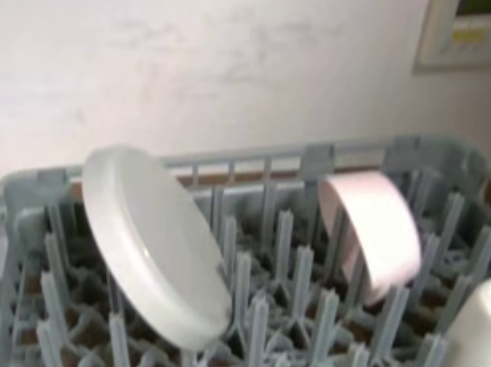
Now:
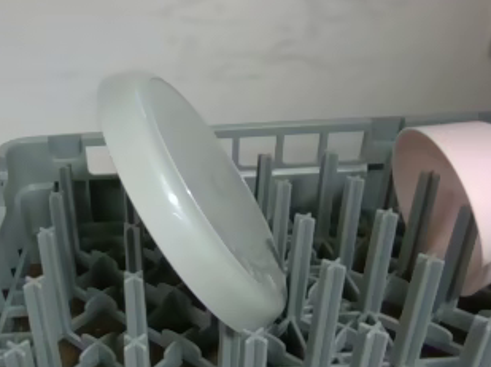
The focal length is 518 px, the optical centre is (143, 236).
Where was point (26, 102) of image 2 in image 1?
[11, 121]
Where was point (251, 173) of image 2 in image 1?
[207, 193]
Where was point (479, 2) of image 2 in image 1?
[402, 31]
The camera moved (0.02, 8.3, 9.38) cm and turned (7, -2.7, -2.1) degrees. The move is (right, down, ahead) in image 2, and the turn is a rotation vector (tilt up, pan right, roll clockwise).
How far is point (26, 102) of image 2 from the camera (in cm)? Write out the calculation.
In image 1: (11, 121)
Lens distortion: small
Corrected for the turn = (11, 121) rotated by (-7, 2.7, 2.1) degrees = (42, 183)
Shift in y = 183 - 102 = 81 px
Pixels from centre = 183 - 236 = -53 px
Depth = (focal length * move down - pixels from centre * move ahead) / shift = (518 * 8.3 - (-53) * 9.38) / 81 = (4299.4 - (-497.14)) / 81 = 4796.54 / 81 = 59.2 cm
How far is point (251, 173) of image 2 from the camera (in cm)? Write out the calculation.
In image 1: (207, 193)
Lens distortion: small
Corrected for the turn = (207, 193) rotated by (-7, 2.7, 2.1) degrees = (232, 259)
Shift in y = 259 - 173 = 86 px
Pixels from centre = 259 - 236 = 23 px
Depth = (focal length * move down - pixels from centre * move ahead) / shift = (518 * 8.3 - 23 * 9.38) / 86 = (4299.4 - 215.74) / 86 = 4083.66 / 86 = 47.5 cm
